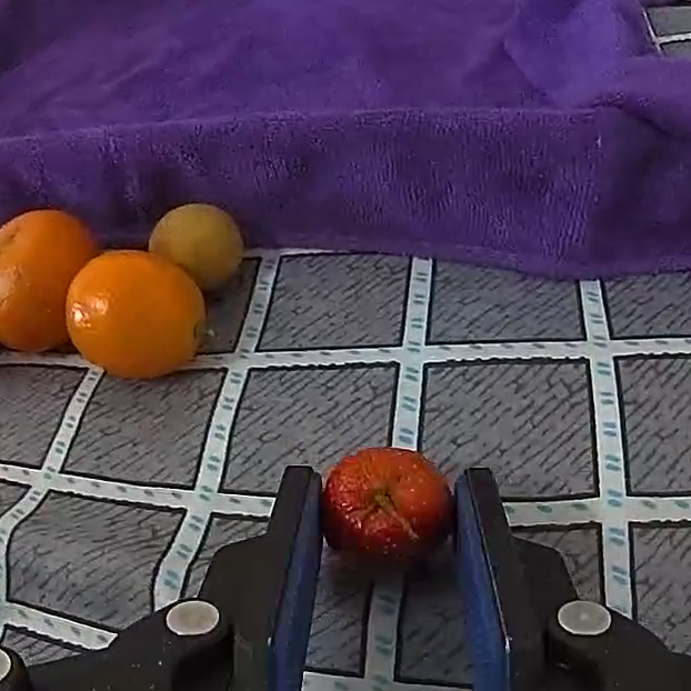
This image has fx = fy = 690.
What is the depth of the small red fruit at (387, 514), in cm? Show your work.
Actual span ≈ 1.9 cm
Edge pixels: (387, 448), (387, 559)
Apparent span = 559 - 448 = 111 px
Depth = focal length × actual span / apparent span = 690 × 1.9 / 111 = 11.8 cm
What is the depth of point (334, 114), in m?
0.166
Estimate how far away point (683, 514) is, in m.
0.121
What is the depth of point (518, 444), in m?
0.139
